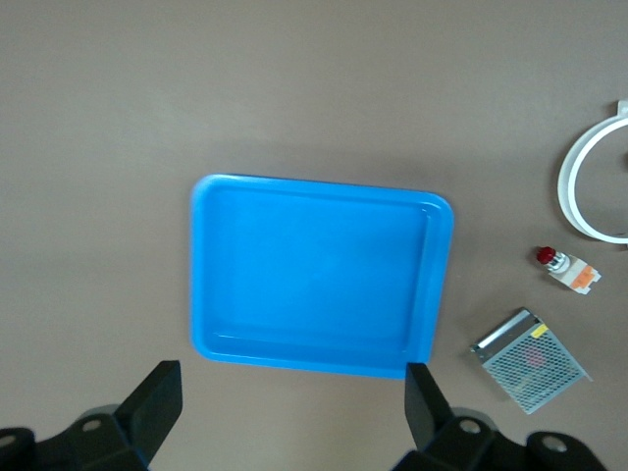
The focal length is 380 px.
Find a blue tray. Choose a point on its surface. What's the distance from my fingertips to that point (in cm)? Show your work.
Where the fingertips would meet: at (293, 383), depth ≈ 16.4 cm
Blue tray: at (317, 277), depth ≈ 53.3 cm
Ahead = object depth − fingertip depth = 53.3 − 16.4 = 36.9 cm
Right of the fingertips ≈ 1.1 cm
Down from the fingertips ≈ -1.0 cm
Distance = √(ahead² + right² + down²) = √(36.9² + 1.1² + (-1.0)²) = 36.9 cm
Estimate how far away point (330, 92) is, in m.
0.48
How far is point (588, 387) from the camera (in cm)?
56.5
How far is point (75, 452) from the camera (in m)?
0.09
